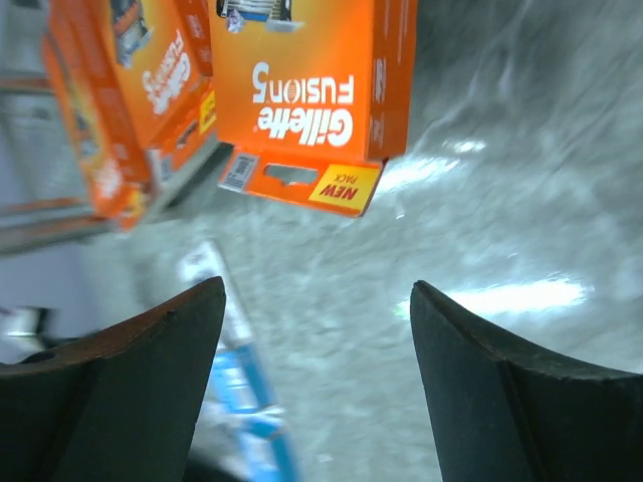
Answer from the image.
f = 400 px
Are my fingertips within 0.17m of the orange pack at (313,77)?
Yes.
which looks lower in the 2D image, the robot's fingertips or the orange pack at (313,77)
The robot's fingertips.
